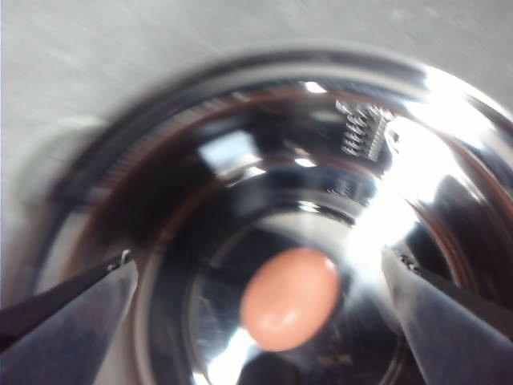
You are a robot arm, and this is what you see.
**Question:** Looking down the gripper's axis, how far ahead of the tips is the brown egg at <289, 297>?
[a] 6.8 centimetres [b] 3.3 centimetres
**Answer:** [b] 3.3 centimetres

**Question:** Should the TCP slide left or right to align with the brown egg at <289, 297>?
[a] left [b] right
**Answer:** [b] right

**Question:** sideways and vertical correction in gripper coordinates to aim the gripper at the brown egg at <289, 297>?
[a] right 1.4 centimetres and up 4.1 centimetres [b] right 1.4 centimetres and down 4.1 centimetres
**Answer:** [b] right 1.4 centimetres and down 4.1 centimetres

